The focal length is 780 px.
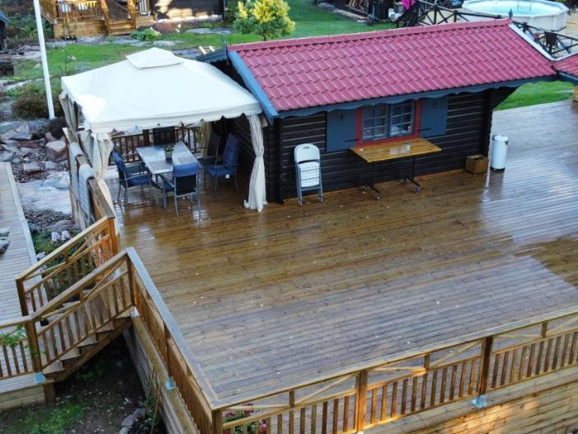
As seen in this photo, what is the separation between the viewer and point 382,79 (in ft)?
39.4

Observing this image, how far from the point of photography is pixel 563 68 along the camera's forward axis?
1296 cm

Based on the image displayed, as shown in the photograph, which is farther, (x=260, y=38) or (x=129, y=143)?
(x=260, y=38)

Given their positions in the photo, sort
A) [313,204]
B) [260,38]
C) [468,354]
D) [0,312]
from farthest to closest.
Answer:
1. [260,38]
2. [313,204]
3. [0,312]
4. [468,354]

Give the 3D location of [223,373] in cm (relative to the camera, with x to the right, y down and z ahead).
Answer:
(-70, 166, 832)

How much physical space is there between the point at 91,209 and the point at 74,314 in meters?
2.48

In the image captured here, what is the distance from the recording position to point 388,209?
478 inches

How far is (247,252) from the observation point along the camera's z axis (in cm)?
1087

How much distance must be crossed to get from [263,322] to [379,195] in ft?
13.5

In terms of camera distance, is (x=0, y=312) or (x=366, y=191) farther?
(x=366, y=191)

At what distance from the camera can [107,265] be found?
9087 millimetres

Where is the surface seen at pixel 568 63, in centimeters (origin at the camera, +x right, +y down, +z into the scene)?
(472, -260, 1314)

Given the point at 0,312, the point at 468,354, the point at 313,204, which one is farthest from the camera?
the point at 313,204

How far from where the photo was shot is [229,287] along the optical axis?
393 inches

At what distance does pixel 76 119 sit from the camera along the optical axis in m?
13.2

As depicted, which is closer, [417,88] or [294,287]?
[294,287]

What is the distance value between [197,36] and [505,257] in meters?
19.7

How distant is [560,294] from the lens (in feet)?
32.1

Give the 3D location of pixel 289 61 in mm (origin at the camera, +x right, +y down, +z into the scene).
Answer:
(14, -2396, 12074)

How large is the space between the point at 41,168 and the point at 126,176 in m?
5.24

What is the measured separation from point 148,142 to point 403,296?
5903 millimetres

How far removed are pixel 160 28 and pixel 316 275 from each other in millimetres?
21004

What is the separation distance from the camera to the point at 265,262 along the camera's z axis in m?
10.6
